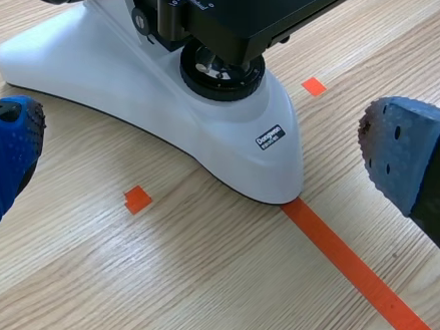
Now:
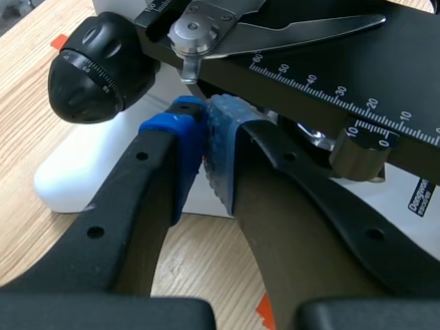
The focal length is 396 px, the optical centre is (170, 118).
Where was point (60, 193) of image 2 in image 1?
[12, 63]
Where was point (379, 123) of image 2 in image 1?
out of view
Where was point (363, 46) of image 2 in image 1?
out of view
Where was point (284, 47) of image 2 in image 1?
out of view
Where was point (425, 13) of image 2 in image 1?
out of view
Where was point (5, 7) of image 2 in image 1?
out of view
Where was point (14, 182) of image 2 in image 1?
out of view
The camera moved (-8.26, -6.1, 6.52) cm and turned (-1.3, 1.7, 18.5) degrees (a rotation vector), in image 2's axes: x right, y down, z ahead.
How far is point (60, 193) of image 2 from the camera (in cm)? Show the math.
Match in image 1: (12, 63)
Lens distortion: small
With the camera's turn undone = (12, 63) rotated by (1.3, -1.7, -18.5) degrees = (-13, 109)
Parallax in y = 109 - 193 = -84 px
Pixels from centre = 109 - 118 = -9 px
Depth = (focal length * move down - pixels from centre * move ahead) / parallax = (396 * (-6.1) - (-9) * 6.52) / (-84) = (-2415.6 - (-58.68)) / (-84) = -2356.92 / (-84) = 28.1 cm
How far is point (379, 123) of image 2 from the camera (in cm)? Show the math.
Match in image 1: out of view, so can't triangulate
Depth by eye ~ 11.6 cm
